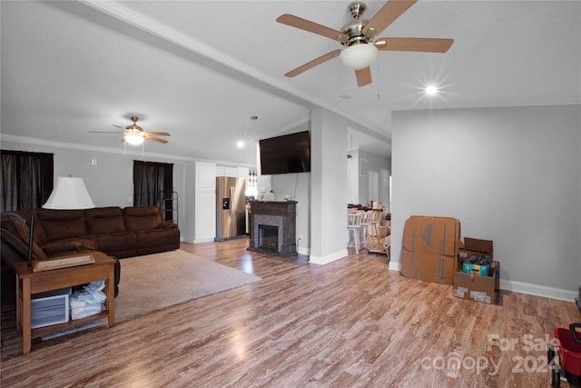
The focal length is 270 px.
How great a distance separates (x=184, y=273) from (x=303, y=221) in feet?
7.63

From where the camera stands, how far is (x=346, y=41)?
209 centimetres

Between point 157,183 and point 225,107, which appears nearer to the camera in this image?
point 225,107

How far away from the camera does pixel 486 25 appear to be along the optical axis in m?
2.20

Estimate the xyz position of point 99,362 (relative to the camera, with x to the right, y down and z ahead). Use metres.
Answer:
(-1.39, 1.22, 1.96)

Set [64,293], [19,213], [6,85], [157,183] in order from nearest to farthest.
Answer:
[64,293], [6,85], [19,213], [157,183]

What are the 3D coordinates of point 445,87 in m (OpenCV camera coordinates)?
(1.94, -1.33, 3.38)

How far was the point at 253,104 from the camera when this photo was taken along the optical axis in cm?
482

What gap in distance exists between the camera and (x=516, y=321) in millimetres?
2639

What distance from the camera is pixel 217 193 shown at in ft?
23.4

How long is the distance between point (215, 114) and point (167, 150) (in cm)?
265

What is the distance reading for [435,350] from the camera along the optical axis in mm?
2121

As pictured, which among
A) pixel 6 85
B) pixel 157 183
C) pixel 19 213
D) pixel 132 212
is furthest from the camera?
pixel 157 183

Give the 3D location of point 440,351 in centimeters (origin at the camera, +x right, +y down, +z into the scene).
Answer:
(118, 123, 211)

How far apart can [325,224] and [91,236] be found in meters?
4.25

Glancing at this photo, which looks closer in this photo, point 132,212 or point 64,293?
point 64,293

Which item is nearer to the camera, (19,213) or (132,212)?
(19,213)

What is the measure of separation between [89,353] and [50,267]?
74 centimetres

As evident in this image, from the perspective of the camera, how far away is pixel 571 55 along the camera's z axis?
2475 millimetres

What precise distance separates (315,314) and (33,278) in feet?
7.85

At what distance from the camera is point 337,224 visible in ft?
16.6

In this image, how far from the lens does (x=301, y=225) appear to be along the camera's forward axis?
533 centimetres

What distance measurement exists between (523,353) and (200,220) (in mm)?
6253
